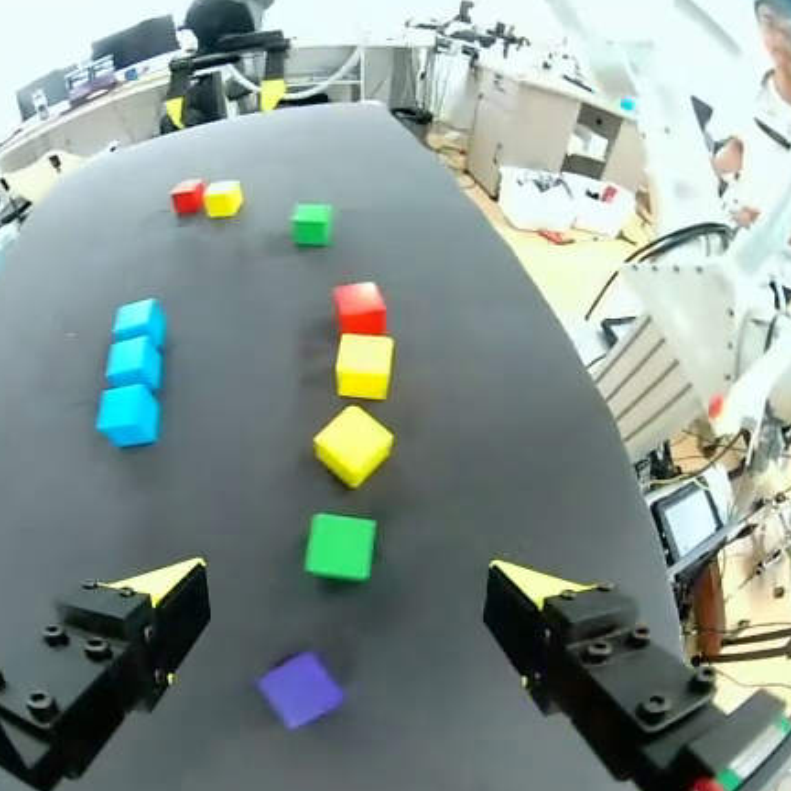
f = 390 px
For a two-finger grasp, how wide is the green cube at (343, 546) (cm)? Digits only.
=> 3.5
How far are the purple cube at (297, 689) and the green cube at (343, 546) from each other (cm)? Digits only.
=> 7.7
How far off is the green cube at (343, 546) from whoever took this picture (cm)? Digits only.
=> 18.6
